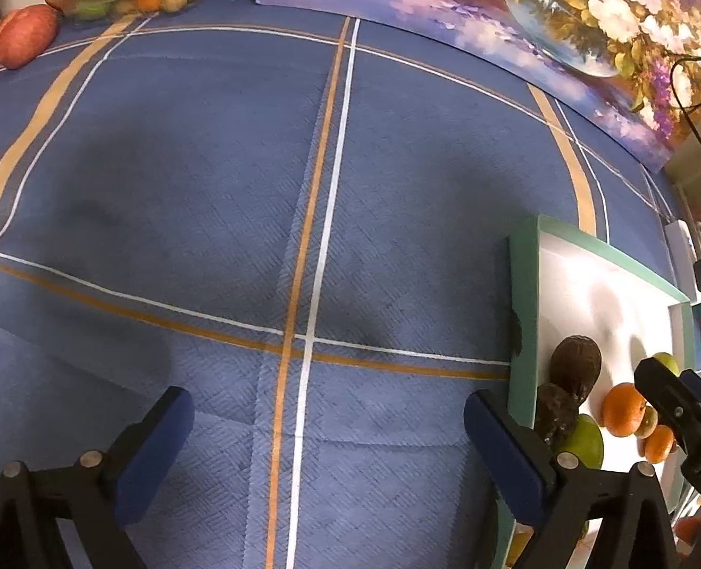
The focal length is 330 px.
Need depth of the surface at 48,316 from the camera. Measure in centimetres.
That's 11.1 cm.

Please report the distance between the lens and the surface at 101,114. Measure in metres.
About 0.146 m.

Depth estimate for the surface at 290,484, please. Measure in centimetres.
Approximately 12.2 cm.

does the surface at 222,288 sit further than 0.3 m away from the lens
No.

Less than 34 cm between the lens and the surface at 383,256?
Yes.

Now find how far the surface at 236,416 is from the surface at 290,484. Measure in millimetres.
Around 39 mm.

